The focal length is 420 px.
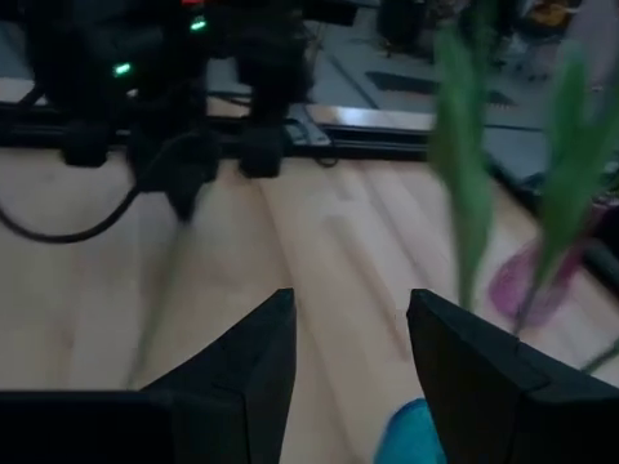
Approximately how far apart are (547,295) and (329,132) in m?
0.360

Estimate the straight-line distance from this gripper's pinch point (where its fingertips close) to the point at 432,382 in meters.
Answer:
0.028

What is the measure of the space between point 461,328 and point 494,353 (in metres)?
0.012

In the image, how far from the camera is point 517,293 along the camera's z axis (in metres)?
0.412

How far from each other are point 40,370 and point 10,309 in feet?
0.201

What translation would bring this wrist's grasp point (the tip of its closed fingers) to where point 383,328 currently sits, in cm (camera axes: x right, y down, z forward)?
(5.4, 6.8, 26.7)

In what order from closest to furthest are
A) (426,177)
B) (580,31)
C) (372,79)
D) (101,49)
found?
(101,49)
(426,177)
(372,79)
(580,31)

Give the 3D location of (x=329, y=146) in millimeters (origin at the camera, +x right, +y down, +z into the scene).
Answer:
(28, -118, 575)

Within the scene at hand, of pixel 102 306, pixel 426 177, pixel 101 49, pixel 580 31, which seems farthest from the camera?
pixel 580 31

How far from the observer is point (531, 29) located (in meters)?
4.197

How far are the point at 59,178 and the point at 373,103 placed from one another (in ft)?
8.987

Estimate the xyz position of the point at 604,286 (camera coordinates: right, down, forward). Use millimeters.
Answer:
(356, 66, 494)

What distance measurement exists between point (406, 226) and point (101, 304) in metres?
0.338

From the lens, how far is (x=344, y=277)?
1.362 feet

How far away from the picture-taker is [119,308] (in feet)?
1.094

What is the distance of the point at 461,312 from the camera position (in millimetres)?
89

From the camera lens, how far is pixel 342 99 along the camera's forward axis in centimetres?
286.4

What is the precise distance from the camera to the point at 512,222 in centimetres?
56.5

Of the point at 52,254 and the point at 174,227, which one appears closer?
the point at 52,254

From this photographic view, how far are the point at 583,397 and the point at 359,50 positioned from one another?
419.7 cm

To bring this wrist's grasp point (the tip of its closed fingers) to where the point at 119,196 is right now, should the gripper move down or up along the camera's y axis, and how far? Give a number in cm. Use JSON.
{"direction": "up", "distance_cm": 5.6}

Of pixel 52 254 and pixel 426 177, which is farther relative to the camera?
pixel 426 177

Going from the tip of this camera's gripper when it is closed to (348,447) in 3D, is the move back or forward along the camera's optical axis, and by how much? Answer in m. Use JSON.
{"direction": "forward", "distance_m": 0.178}

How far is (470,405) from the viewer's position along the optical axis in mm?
72

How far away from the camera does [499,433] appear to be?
6.3 cm

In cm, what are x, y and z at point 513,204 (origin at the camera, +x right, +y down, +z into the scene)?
(29.9, -4.1, 60.4)

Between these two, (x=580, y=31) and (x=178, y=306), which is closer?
(x=178, y=306)
